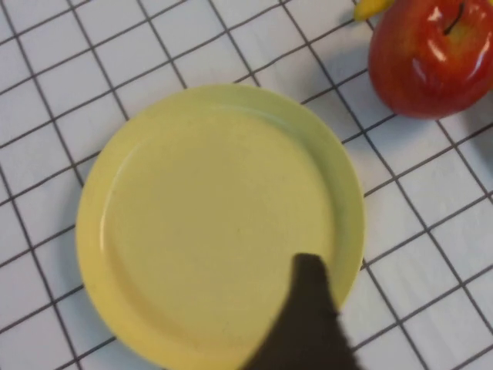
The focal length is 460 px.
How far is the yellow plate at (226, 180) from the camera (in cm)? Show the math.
Real span ≈ 18.8 cm
Edge pixels: (92, 299), (341, 146)
Span in the image = √((341 - 92)² + (299 - 146)²) = 292 px
Distance from the camera = focal length × real span / span in the image = 460 × 18.8 / 292 = 29.6 cm
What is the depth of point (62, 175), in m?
0.34
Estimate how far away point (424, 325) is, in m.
0.29
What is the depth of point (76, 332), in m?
0.31
